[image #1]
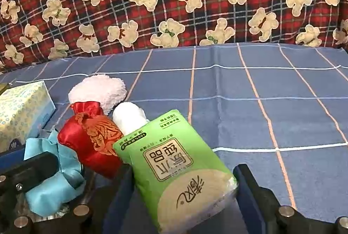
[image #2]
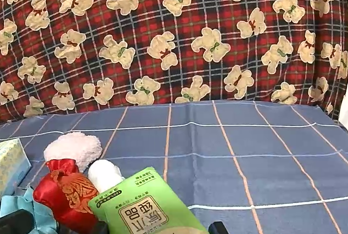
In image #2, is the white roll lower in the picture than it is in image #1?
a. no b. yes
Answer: b
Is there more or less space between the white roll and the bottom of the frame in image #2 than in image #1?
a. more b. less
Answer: b
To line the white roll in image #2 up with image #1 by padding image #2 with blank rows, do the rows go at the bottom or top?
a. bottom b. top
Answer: a
